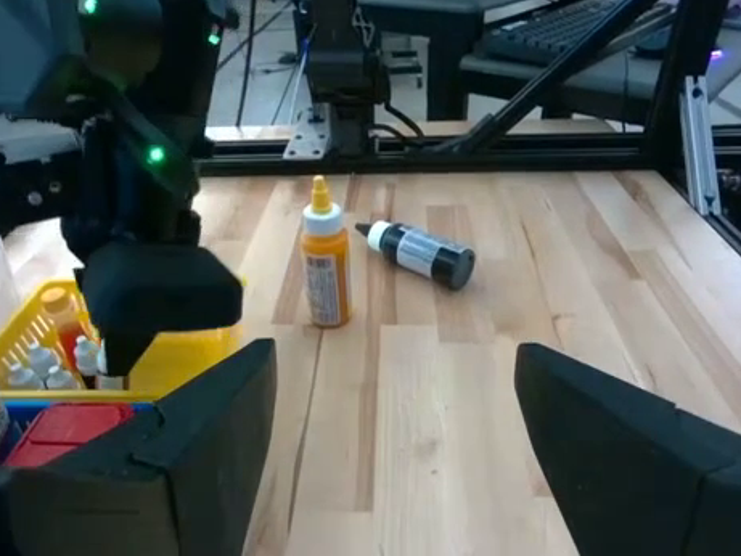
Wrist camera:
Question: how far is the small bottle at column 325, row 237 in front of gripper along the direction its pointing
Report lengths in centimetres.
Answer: 25.3 cm

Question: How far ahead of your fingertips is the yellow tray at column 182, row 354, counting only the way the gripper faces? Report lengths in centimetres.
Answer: 24.7 cm

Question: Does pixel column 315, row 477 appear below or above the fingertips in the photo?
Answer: below

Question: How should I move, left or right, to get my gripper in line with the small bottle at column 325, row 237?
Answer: left

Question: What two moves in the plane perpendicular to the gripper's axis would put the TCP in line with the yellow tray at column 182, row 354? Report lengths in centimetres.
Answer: 13.6 cm left, then 13.5 cm down

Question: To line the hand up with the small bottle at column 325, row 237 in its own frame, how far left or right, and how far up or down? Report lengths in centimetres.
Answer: 2.8 cm left, then 4.6 cm down

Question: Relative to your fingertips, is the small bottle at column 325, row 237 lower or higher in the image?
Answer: higher

